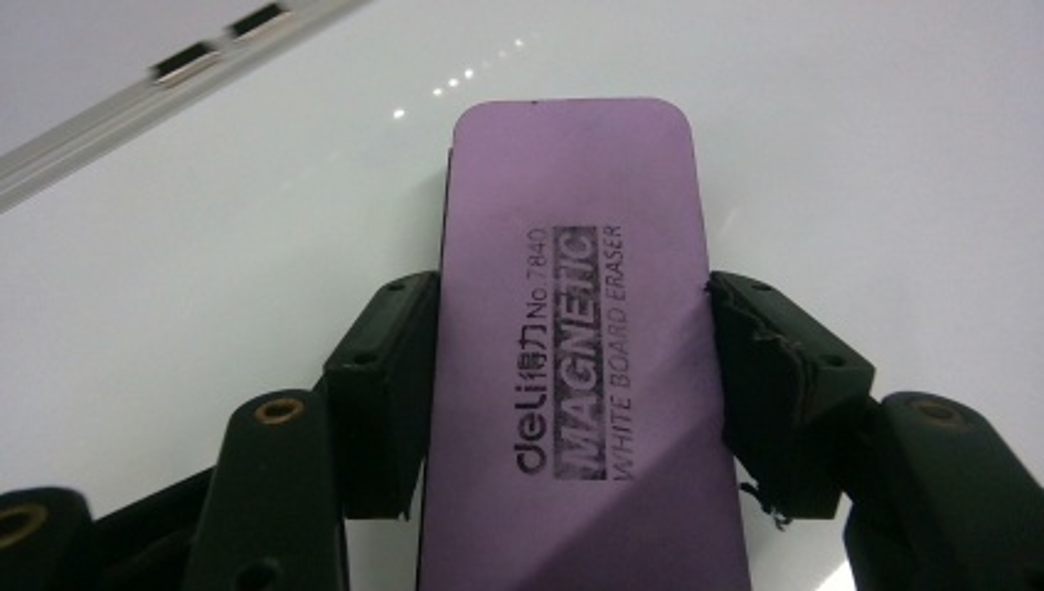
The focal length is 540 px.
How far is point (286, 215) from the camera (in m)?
0.141
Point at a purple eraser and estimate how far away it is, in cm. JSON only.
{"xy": [582, 498], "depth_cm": 7.7}
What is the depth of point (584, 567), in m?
0.074
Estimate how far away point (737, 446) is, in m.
0.078
